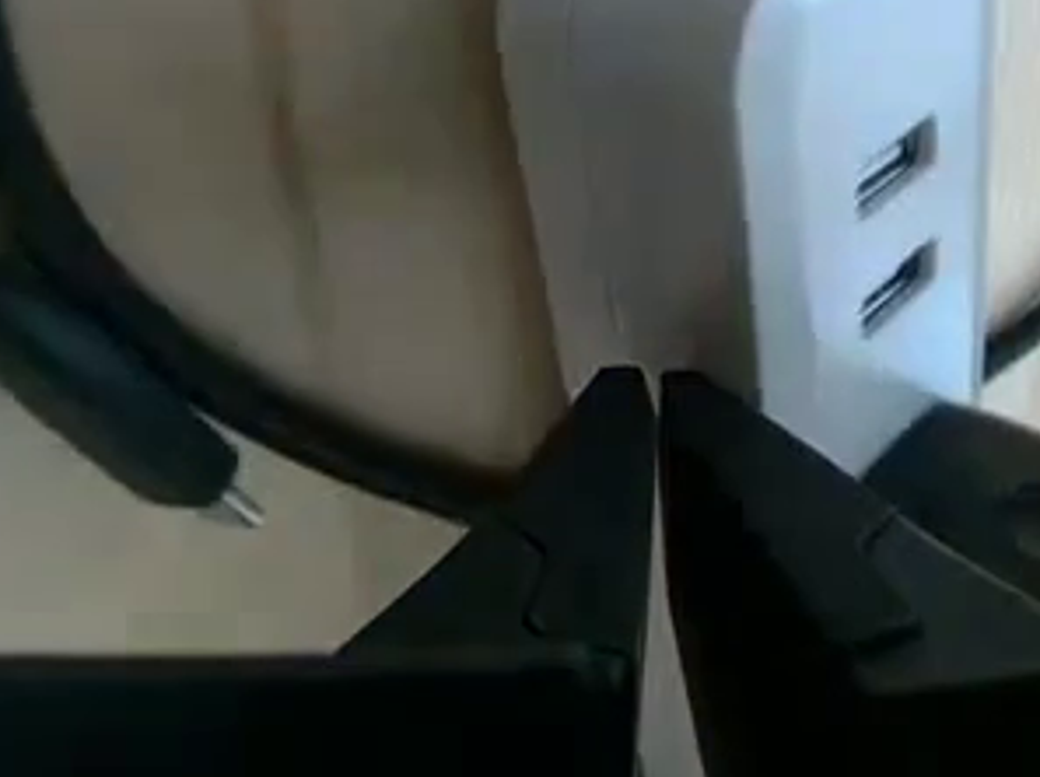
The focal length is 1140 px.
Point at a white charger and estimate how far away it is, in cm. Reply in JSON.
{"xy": [803, 169], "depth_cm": 9.9}
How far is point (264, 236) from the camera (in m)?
0.111
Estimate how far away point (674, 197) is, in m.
0.101
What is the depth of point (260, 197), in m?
0.109
